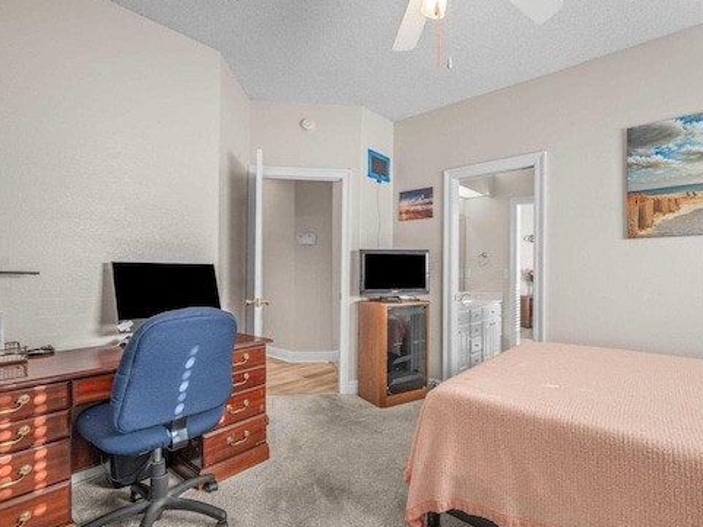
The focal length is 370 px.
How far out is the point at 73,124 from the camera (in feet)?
7.42

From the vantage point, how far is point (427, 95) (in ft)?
11.2

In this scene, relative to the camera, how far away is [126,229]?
8.02 feet

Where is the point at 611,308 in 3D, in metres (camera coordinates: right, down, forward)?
(1.92, 0.34, 2.57)

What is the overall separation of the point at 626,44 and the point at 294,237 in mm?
3966

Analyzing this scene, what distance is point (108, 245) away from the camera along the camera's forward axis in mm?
2377

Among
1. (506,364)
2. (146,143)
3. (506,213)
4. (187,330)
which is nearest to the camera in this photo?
(187,330)

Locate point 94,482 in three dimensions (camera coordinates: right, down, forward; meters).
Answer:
(-1.44, 1.25, 2.21)

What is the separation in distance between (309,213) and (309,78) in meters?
2.11

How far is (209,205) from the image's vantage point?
286 centimetres

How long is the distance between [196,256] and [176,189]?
1.59 ft

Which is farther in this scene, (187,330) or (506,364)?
(506,364)

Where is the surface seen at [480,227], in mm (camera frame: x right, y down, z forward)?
(2063, -570, 5729)

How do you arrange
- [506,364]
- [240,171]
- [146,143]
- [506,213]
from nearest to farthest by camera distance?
[506,364], [146,143], [240,171], [506,213]

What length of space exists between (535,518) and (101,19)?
133 inches

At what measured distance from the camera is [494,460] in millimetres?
1392

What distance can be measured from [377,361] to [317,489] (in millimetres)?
1386

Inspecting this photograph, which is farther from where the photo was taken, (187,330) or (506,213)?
(506,213)

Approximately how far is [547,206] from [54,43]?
3385 millimetres

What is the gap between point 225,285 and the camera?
314 cm

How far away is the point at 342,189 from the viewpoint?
3.65 metres

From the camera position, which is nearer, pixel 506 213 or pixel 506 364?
pixel 506 364

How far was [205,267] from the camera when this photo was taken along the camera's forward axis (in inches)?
101
